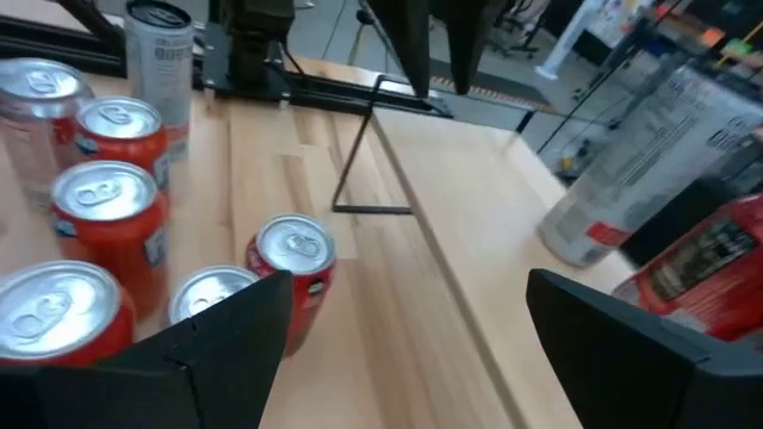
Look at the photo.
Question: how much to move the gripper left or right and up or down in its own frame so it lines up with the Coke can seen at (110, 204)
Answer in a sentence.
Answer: To line the gripper up with the Coke can seen at (110, 204) in its own frame, it should move 17.9 cm left and 2.2 cm down.

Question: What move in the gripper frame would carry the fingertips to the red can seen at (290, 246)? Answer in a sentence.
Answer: In the end effector's own frame, reaching the red can seen at (290, 246) takes a move of 7.1 cm left, 5.7 cm down and 14.6 cm forward.

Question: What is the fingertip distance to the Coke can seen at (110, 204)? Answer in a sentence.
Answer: The distance separating the Coke can seen at (110, 204) from the fingertips is 22.3 cm.

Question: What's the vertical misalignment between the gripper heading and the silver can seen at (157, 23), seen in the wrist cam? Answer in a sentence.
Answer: In tool coordinates, the vertical delta from the gripper's pointing axis to the silver can seen at (157, 23) is 9.8 cm up.

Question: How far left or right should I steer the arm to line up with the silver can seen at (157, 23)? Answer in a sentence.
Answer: The side-to-side move that centers the gripper on the silver can seen at (157, 23) is 21.3 cm left.

